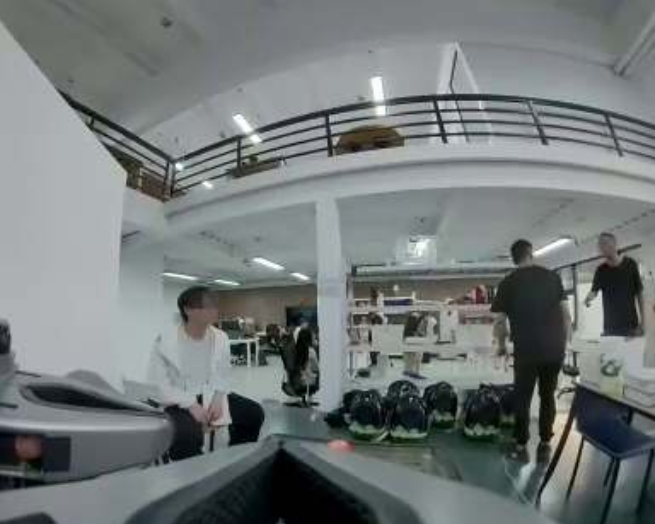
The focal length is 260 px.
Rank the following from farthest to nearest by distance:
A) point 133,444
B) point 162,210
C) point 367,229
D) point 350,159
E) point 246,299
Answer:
point 246,299 → point 367,229 → point 162,210 → point 350,159 → point 133,444

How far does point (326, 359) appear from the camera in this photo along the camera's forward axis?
8.374 feet

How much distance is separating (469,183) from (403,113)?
1236 mm

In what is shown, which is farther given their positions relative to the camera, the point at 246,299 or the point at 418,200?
the point at 246,299

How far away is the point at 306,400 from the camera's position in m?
2.900

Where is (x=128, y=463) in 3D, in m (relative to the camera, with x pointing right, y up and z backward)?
(-0.102, -0.102, -0.083)

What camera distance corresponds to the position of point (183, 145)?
6405 mm

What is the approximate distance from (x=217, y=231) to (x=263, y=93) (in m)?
3.285

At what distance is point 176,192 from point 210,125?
2998mm

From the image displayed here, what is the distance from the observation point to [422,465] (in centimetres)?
59.1

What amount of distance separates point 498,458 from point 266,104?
6960 millimetres

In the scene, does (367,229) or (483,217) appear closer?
(483,217)

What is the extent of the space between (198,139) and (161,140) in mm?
1074

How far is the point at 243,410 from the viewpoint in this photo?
1.231 meters

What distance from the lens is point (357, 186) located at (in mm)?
2859

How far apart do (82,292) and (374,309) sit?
2.403 m

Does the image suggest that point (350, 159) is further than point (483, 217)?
No

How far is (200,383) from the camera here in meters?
1.244

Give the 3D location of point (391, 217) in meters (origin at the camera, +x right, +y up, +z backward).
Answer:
(1.002, 0.705, -4.174)

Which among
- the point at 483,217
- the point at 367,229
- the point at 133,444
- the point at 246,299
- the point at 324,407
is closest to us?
the point at 133,444

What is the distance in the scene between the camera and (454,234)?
4.806 metres

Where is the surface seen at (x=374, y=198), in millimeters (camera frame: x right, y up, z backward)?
(520, 701, -2944)

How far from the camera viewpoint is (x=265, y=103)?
5513 mm
